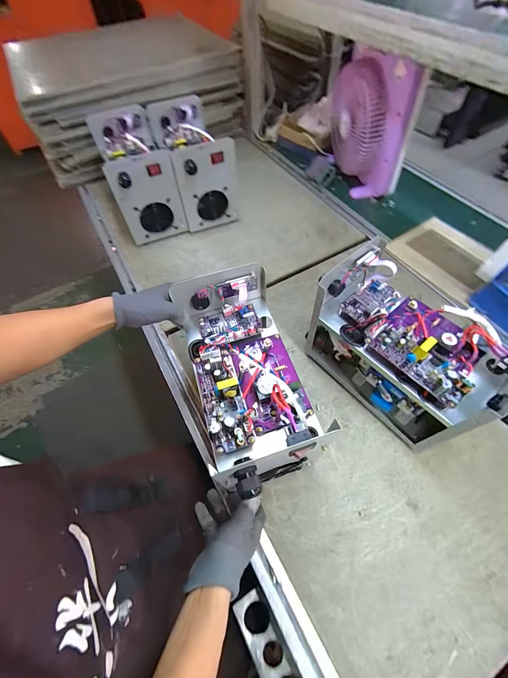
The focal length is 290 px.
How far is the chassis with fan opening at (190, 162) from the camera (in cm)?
80.7
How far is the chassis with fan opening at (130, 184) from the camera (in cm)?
79.5
